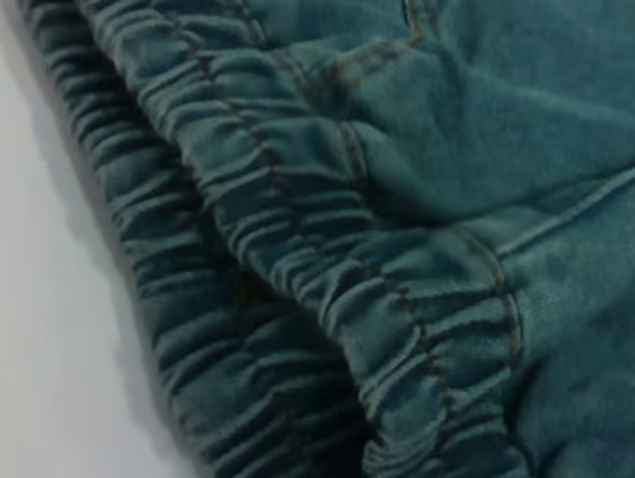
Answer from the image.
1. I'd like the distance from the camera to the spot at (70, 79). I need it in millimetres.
252 mm or so.
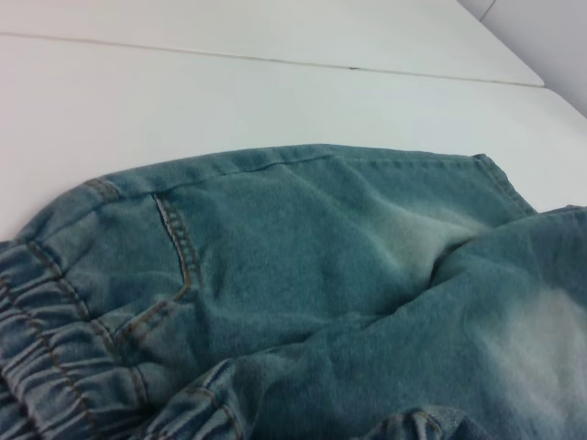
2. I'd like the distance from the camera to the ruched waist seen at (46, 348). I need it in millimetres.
216 mm or so.
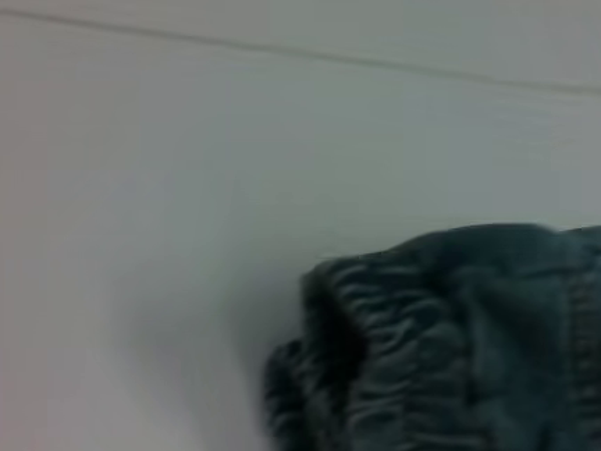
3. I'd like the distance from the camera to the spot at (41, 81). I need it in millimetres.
332 mm or so.
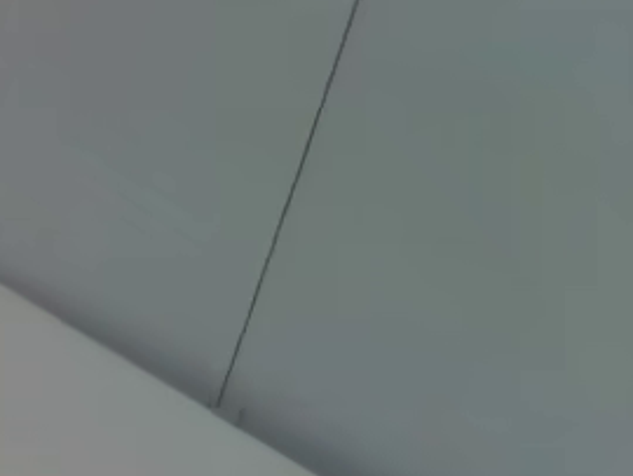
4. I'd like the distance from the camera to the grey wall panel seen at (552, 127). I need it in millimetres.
859 mm or so.
